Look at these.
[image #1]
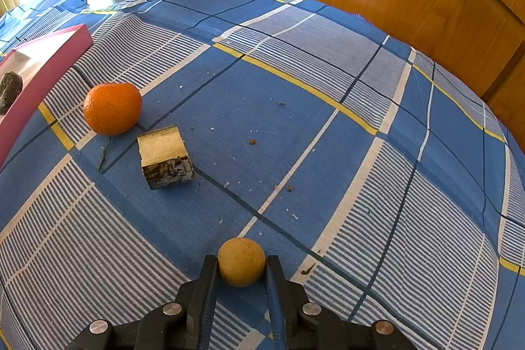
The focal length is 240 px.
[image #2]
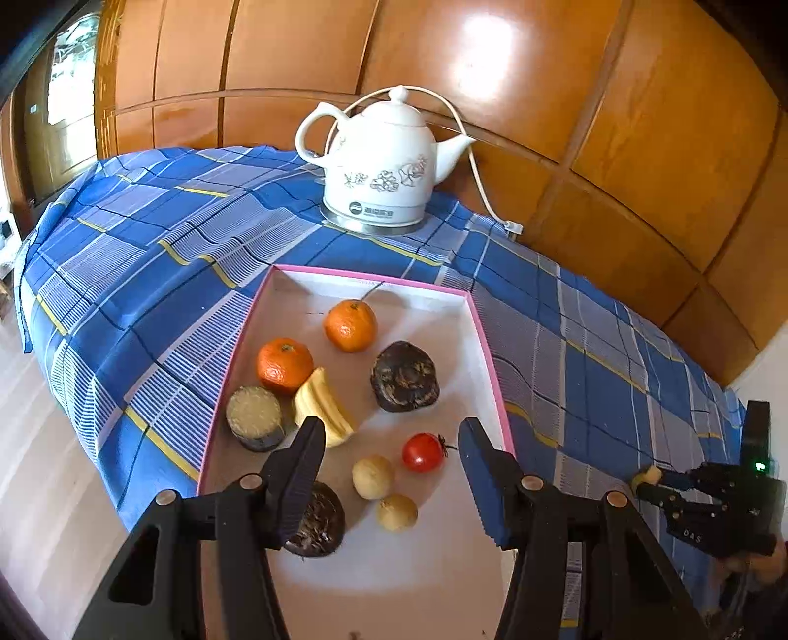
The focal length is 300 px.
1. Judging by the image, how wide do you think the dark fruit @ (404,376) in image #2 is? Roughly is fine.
approx. 5 centimetres
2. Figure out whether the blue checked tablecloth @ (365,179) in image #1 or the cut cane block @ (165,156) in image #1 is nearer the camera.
the cut cane block
